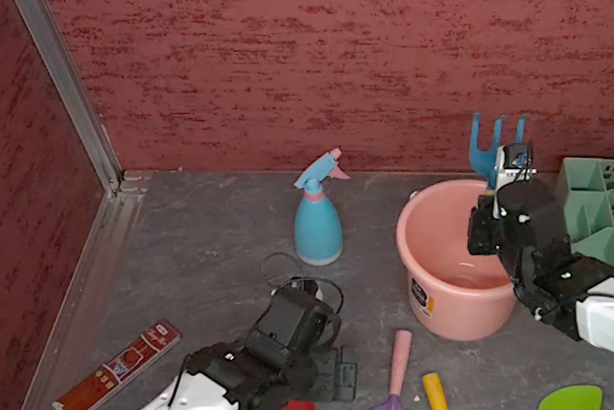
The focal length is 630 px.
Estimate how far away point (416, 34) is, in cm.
102.7
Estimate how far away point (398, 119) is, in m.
1.17
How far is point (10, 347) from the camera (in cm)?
94.9
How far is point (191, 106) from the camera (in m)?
1.15
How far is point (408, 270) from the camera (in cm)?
87.7
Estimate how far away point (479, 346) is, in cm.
100.0
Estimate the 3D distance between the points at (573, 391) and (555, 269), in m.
0.33
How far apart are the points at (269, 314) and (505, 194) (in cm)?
28.3
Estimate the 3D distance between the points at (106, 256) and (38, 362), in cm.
21.6
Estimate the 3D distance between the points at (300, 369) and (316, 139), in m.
0.60
